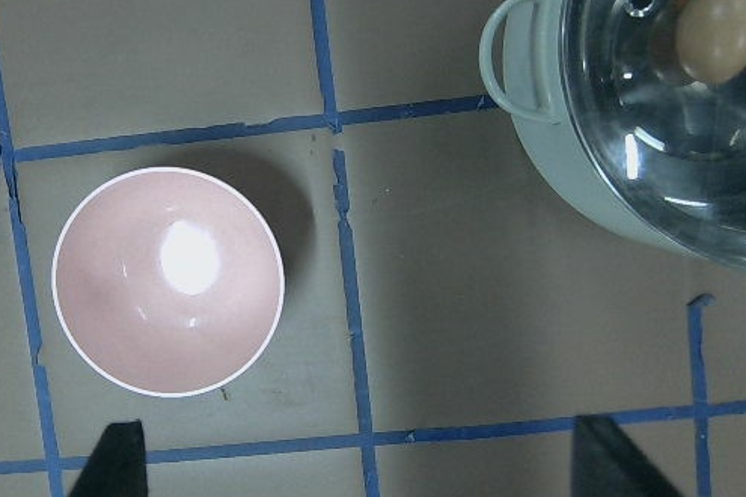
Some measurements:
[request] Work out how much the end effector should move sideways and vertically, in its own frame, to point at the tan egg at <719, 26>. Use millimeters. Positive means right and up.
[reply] [+226, +124]
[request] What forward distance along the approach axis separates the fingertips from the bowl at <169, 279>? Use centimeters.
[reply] 34.4
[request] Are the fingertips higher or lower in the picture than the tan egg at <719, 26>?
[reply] lower
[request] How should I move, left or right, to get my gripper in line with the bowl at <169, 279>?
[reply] left
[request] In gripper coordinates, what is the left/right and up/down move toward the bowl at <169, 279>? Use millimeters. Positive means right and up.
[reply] [-107, -46]
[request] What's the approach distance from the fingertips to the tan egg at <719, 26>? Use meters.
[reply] 0.248
